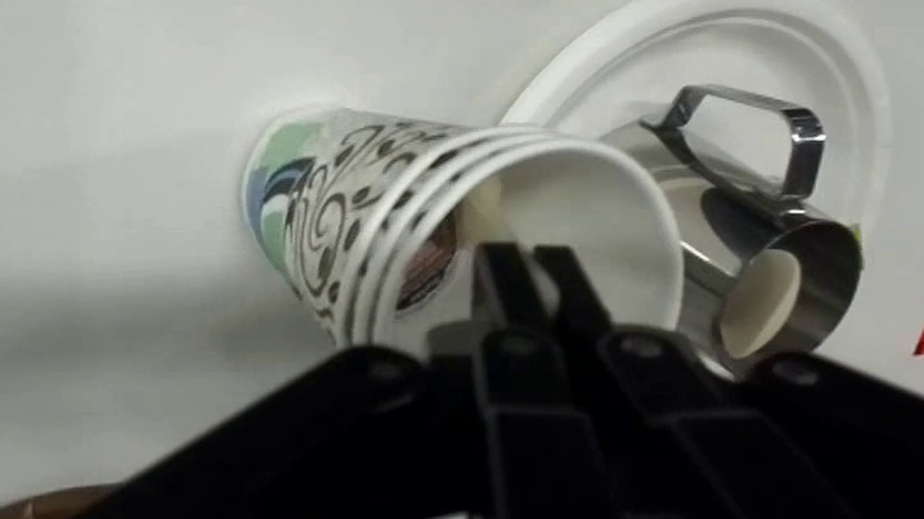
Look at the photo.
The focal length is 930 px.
[request] Guess the length of the pale rounded utensil near column 762, row 300. Report lengths in cm. Number only.
[reply] 3.6
[request] Let me know the depth of the pale rounded utensil near column 762, row 300. Report lengths in cm. Number only.
[reply] 28.9
